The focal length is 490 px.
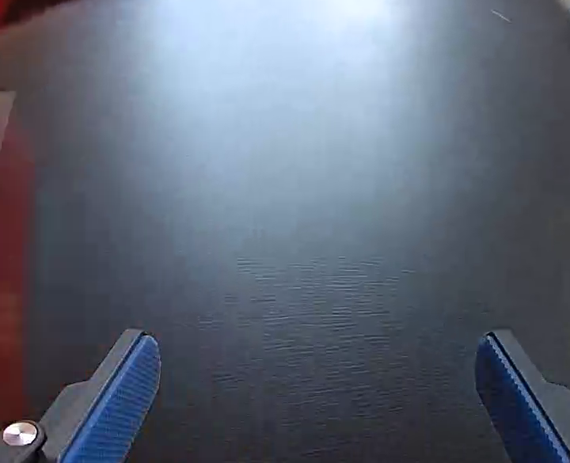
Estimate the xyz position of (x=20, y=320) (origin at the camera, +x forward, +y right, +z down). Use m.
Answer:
(0.209, -0.129, 0.045)

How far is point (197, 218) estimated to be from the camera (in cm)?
25.0

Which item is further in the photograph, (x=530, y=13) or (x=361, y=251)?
(x=530, y=13)

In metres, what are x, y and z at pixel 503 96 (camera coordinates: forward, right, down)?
(0.293, 0.146, -0.090)

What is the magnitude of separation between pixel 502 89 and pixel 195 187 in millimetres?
213

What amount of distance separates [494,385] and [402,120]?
21.3cm

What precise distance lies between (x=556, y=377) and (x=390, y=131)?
0.167 metres

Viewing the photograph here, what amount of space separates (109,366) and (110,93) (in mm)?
270

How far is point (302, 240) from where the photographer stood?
237mm

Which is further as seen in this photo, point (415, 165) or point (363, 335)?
point (415, 165)

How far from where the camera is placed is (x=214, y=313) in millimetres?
217

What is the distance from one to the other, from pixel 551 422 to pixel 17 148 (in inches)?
10.69

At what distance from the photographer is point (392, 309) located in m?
0.211

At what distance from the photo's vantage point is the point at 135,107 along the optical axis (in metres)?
0.310

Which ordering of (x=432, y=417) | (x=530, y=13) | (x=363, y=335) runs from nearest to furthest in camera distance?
1. (x=432, y=417)
2. (x=363, y=335)
3. (x=530, y=13)

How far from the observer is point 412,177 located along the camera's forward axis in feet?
0.839

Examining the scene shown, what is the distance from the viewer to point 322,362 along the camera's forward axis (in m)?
0.200

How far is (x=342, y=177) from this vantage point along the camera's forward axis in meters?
0.259

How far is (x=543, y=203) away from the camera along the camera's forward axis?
0.782ft

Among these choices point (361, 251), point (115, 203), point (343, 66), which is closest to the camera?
point (361, 251)

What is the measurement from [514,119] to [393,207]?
112 mm

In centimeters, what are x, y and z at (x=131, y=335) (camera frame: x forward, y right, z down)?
(11.3, -3.7, 2.5)
